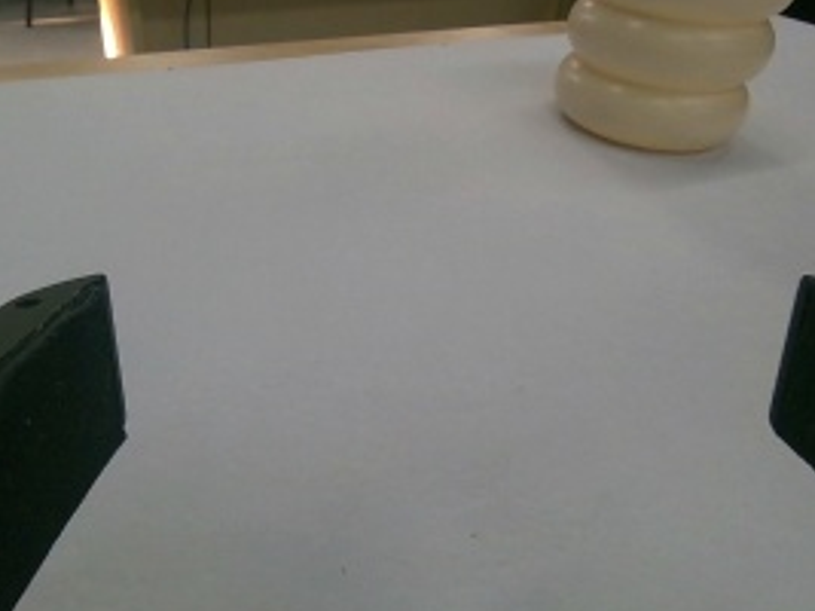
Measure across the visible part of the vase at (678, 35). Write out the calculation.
Real size ≈ 9.9 cm
Edges: (572, 15), (770, 54)
Size in the image = √((770 − 572)² + (54 − 15)²) = 202 px
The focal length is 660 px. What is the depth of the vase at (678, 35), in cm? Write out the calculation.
Distance = focal length × real size ÷ size in the image = 660 × 9.9 ÷ 202 = 32.3 cm
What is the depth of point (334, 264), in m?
0.247
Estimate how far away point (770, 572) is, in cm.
15.5
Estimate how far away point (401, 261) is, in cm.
25.3
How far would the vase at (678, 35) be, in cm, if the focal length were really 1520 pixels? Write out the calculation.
Distance = focal length × real size ÷ size in the image = 1520 × 9.9 ÷ 202 = 74.5 cm
